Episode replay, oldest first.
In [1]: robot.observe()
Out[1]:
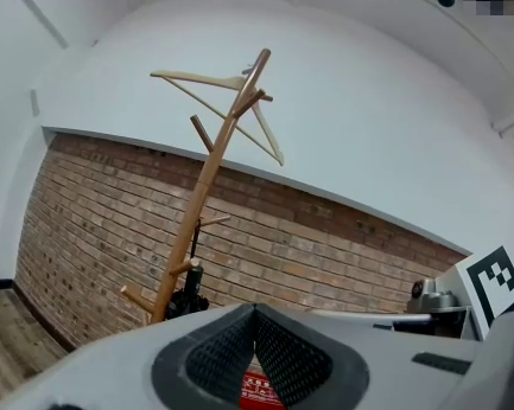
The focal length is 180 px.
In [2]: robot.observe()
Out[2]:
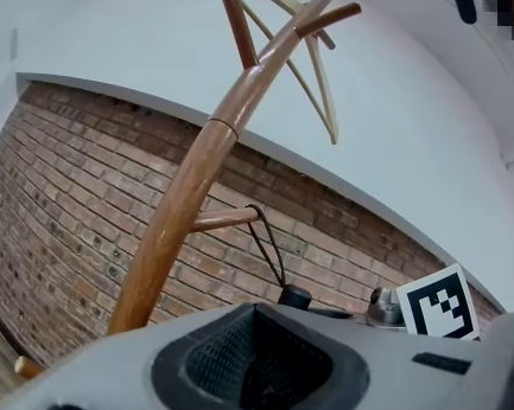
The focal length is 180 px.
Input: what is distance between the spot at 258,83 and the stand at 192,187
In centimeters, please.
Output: 12.2
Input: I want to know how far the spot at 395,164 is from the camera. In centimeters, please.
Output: 52.7
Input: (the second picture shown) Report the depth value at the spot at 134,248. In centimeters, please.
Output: 51.6
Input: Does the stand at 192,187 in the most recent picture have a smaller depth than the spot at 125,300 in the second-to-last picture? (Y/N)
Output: Y.
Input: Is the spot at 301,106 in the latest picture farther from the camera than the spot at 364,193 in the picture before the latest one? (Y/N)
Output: N.
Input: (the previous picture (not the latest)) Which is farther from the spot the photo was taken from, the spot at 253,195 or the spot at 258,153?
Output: spot at 253,195
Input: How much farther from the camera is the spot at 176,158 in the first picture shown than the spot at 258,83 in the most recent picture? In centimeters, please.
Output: 72.7
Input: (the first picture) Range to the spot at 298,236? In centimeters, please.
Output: 80.3
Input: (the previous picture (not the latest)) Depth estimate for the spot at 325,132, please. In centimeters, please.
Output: 73.7
